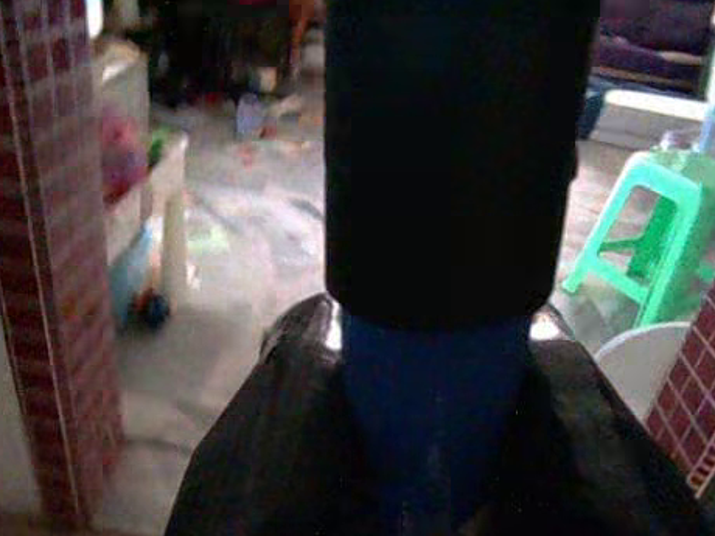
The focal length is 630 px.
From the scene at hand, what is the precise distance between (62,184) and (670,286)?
1331mm

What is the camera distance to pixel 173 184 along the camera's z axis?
1.288 m

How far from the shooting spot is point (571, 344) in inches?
3.09

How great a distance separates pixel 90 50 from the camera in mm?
775

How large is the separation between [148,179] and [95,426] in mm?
438

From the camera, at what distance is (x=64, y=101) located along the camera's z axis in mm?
715

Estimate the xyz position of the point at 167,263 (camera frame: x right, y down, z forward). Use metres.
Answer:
(-0.419, -0.009, 1.391)

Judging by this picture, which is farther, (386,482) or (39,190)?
(39,190)

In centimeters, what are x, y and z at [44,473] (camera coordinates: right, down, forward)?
(-44.7, 29.3, 89.2)

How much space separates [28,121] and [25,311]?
0.234 meters

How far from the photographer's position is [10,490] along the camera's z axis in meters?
0.938

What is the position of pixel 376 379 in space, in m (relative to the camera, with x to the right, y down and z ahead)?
(0.002, 0.012, 0.066)

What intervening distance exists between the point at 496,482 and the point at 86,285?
2.792ft

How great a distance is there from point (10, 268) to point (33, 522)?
46.1cm

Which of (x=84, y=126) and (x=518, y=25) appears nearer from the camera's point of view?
(x=518, y=25)

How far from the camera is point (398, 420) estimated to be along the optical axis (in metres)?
0.067

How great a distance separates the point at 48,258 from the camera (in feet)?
2.380

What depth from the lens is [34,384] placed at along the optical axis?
0.806 m

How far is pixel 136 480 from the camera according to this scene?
1.039 m
